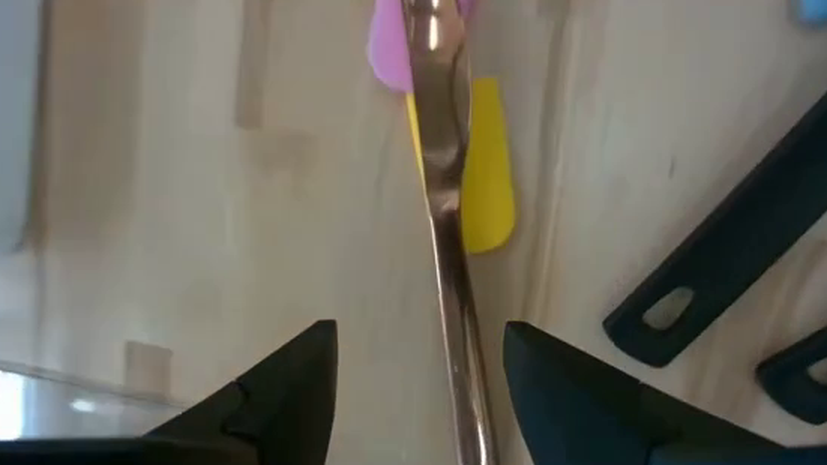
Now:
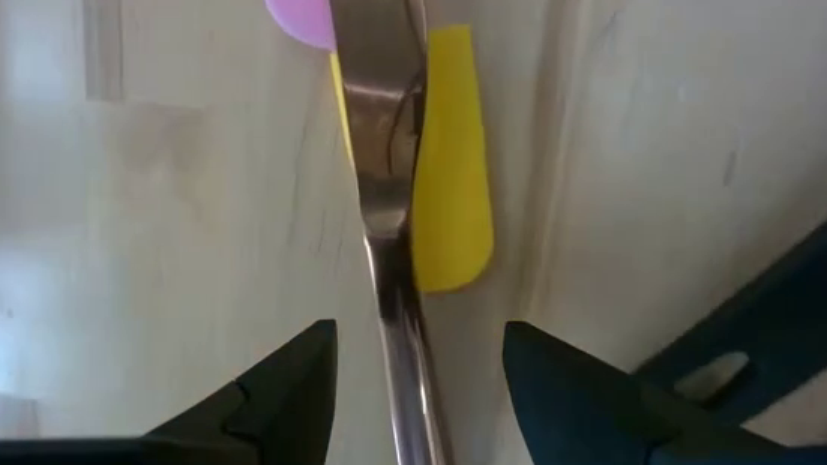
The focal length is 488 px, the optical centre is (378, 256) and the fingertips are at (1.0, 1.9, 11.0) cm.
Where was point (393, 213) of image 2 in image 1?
[449, 194]
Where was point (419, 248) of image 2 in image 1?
[466, 221]
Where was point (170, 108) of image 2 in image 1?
[292, 131]
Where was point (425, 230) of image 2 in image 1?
[470, 207]
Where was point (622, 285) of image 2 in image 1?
[605, 247]
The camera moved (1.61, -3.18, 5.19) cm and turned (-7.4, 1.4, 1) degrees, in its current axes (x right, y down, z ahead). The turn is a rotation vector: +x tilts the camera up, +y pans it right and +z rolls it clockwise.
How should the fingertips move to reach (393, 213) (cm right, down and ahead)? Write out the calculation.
Match in image 1: (449, 194)
Lens distortion: small
With the camera's turn undone = (449, 194) rotated by (7.4, -1.4, -1) degrees = (437, 128)
Disparity in y = 128 − 213 = -85 px
Pixels from centre = 128 − 256 = -128 px
Depth = (focal length × move down − pixels from centre × move ahead) ÷ disparity = (488 × (-3.18) − (-128) × 5.19) ÷ (-85) = (-1551.84 − (-664.32)) ÷ (-85) = -887.52 ÷ (-85) = 10.4 cm
Right of the camera = (x − centre x) × depth ÷ focal length = (393 − 378) × 10.4 ÷ 488 = 0.3 cm
Down from the camera = (y − centre y) × depth ÷ focal length = (213 − 256) × 10.4 ÷ 488 = -0.9 cm
From the fingertips = (right, down, depth) − fingertips = (0.3, -0.9, 10.4) − (1.0, 1.9, 11.0) = (-0.7, -2.8, -0.6) cm
Would the fingertips close on that exact spot? no
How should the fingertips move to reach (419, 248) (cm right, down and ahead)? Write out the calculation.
Match in image 1: (466, 221)
Lens distortion: small
With the camera's turn undone = (466, 221) rotated by (7.4, -1.4, -1) degrees = (454, 156)
Disparity in y = 156 − 248 = -92 px
Pixels from centre = 156 − 256 = -100 px
Depth = (focal length × move down − pixels from centre × move ahead) ÷ disparity = (488 × (-3.18) − (-100) × 5.19) ÷ (-92) = (-1551.84 − (-519)) ÷ (-92) = -1032.84 ÷ (-92) = 11.2 cm
Right of the camera = (x − centre x) × depth ÷ focal length = (419 − 378) × 11.2 ÷ 488 = 0.9 cm
Down from the camera = (y − centre y) × depth ÷ focal length = (248 − 256) × 11.2 ÷ 488 = -0.2 cm
From the fingertips = (right, down, depth) − fingertips = (0.9, -0.2, 11.2) − (1.0, 1.9, 11.0) = (-0.1, -2.1, 0.2) cm
Would the fingertips close on that exact spot? no
